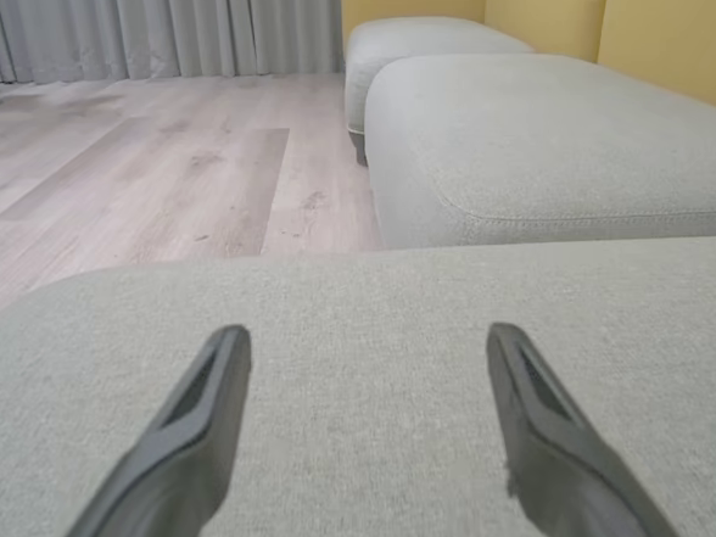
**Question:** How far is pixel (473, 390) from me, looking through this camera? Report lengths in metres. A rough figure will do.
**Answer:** 0.3 m

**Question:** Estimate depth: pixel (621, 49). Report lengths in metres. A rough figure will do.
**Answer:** 1.5 m

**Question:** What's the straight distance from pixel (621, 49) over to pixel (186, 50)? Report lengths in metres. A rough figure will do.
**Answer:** 2.8 m

